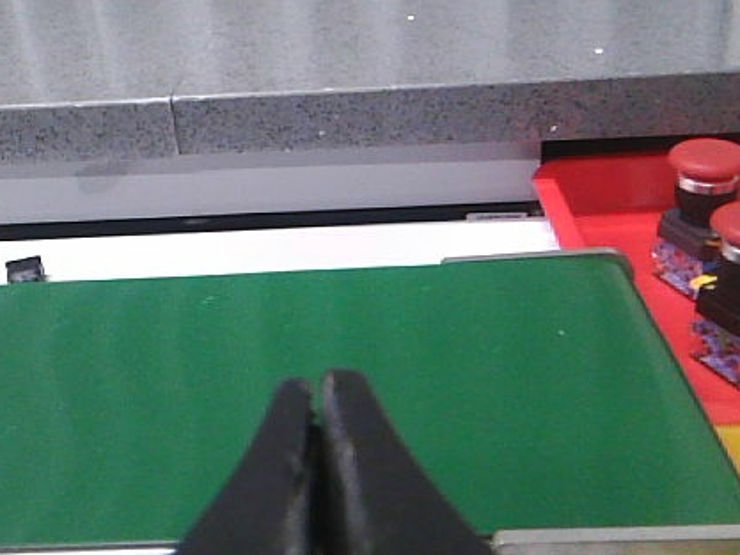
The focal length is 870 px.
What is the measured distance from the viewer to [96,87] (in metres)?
0.545

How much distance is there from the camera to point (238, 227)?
58.5 cm

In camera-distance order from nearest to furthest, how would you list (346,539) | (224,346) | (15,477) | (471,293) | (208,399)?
(346,539), (15,477), (208,399), (224,346), (471,293)

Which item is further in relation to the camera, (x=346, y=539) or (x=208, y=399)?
(x=208, y=399)

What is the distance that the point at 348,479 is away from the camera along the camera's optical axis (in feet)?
0.290

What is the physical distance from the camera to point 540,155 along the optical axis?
1.793 ft

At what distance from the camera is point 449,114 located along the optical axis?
525 mm

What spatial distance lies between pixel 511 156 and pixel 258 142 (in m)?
0.158

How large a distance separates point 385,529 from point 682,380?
0.257 metres

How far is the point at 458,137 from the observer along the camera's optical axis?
1.749 ft

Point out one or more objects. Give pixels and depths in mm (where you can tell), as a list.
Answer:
- green belt [178, 392]: 315 mm
- red tray [655, 305]

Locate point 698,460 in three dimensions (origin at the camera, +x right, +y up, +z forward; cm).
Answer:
(9.8, -5.4, 27.7)

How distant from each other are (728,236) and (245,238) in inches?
11.75

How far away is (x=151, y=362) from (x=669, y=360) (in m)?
0.189

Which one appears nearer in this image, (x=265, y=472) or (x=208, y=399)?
(x=265, y=472)

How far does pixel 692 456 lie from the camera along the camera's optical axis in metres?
0.279

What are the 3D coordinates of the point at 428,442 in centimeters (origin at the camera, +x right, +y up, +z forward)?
(1.8, -5.2, 28.8)

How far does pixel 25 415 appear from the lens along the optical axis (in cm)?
30.7
